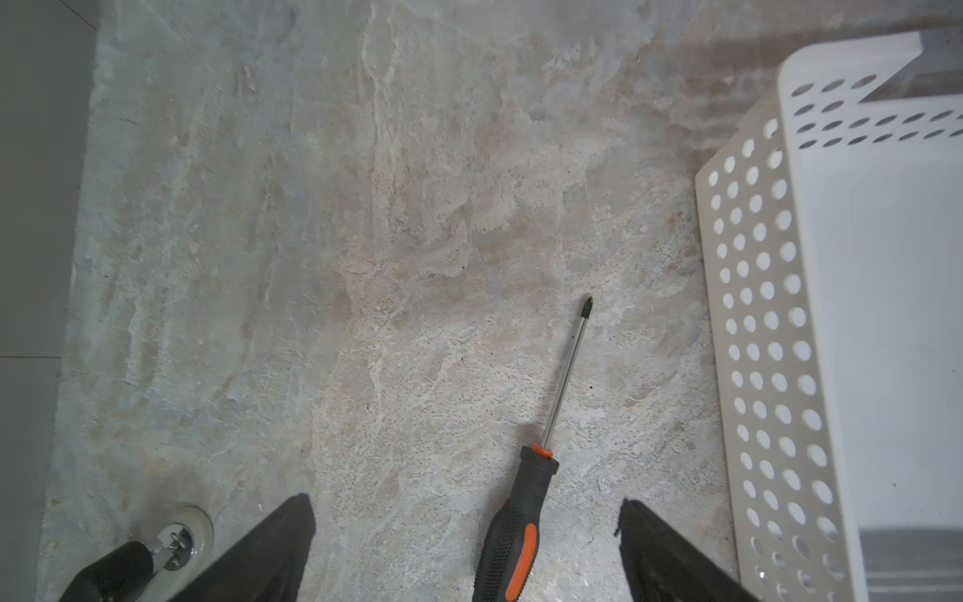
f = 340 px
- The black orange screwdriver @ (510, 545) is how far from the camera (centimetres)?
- 19.9 centimetres
